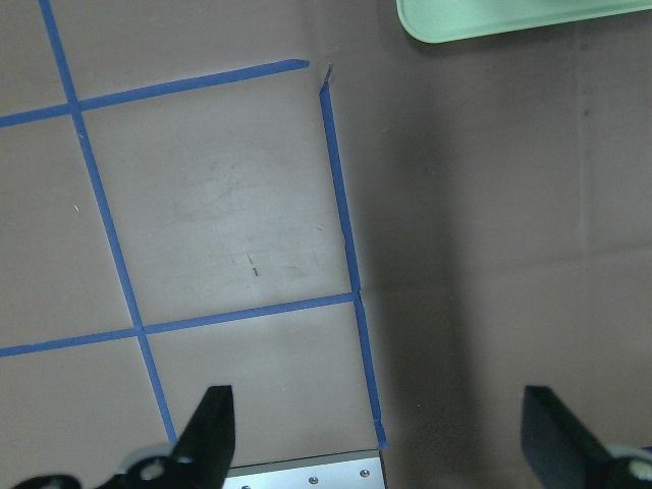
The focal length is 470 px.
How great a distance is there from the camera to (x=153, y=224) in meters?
0.490

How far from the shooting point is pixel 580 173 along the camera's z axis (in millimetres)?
474

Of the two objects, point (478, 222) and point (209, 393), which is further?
point (478, 222)

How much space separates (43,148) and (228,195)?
0.190m

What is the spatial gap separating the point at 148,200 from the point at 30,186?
0.121 metres

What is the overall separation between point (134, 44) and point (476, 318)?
0.443 metres

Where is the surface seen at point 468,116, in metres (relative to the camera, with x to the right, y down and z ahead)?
(0.135, -0.125, 0.462)

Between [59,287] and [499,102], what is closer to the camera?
[499,102]

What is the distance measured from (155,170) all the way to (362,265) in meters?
0.233

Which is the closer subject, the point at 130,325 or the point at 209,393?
the point at 209,393

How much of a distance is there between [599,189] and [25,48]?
1.906 ft

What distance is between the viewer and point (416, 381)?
0.532 meters

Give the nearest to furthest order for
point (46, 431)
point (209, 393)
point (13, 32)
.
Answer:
point (209, 393), point (13, 32), point (46, 431)

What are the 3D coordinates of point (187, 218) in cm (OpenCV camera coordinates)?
(-14.8, -2.6, 48.8)

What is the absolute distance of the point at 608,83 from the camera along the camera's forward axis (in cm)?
45.4

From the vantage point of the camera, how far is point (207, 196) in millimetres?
482

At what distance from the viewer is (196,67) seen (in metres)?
0.452

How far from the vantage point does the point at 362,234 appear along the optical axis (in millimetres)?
491

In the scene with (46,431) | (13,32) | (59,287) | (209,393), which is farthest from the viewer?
(46,431)

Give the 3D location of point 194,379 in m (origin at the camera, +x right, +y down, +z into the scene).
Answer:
(-0.155, 0.155, 0.536)

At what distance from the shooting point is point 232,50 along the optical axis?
44.8 centimetres

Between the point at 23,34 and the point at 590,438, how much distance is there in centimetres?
54.4

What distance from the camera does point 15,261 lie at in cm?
50.1
